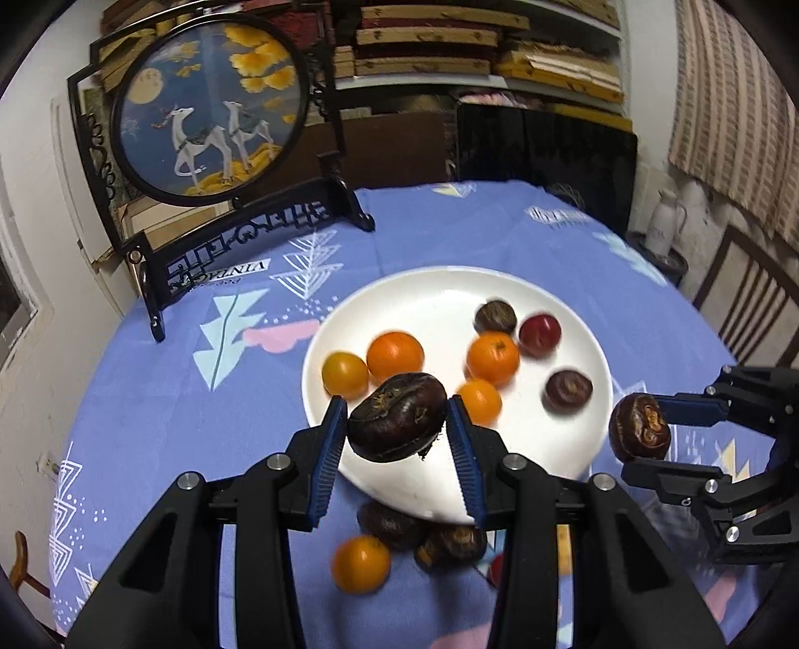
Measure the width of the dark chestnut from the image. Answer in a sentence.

A gripper closing on the dark chestnut needs an opening of about 43 mm.

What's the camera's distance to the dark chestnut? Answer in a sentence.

The dark chestnut sits 104 mm from the camera.

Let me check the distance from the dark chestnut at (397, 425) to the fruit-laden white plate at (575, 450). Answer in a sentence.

As the crow flies, the dark chestnut to the fruit-laden white plate is 161 mm.

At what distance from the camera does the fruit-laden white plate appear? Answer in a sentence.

The fruit-laden white plate appears at a camera distance of 182 mm.

